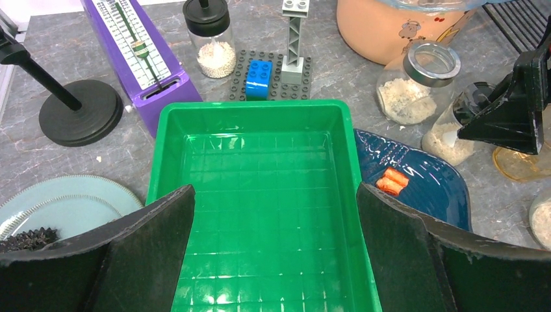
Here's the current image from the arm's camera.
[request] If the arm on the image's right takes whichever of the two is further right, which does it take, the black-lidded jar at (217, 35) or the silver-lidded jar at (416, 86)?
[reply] The silver-lidded jar
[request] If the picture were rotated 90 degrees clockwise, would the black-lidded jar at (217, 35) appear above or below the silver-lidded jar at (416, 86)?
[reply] Above
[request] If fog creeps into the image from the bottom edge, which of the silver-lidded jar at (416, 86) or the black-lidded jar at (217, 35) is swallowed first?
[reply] The silver-lidded jar
